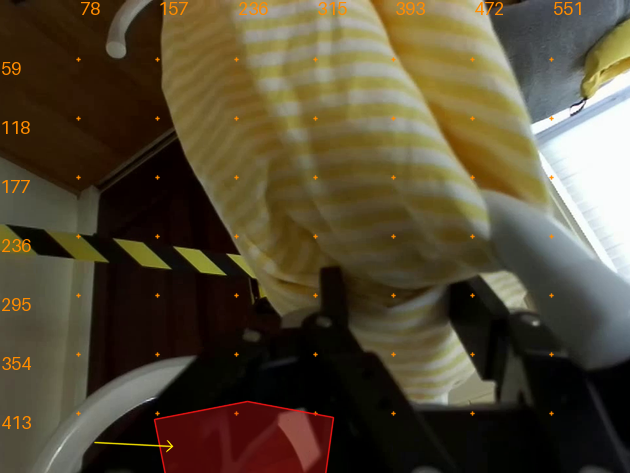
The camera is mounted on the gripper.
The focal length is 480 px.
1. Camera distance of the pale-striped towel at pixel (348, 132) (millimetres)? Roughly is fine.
approx. 134 millimeters
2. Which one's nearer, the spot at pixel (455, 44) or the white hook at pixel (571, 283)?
the white hook at pixel (571, 283)
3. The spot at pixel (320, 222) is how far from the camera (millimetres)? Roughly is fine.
approx. 151 millimeters
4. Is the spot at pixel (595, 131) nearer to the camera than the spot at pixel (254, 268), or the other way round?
the spot at pixel (254, 268)
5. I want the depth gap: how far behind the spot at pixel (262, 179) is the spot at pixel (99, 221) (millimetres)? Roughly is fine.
approx. 1631 millimeters
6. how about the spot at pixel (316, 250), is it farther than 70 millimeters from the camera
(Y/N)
Y
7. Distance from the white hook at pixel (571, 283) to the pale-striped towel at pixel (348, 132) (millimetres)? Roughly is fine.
approx. 68 millimeters
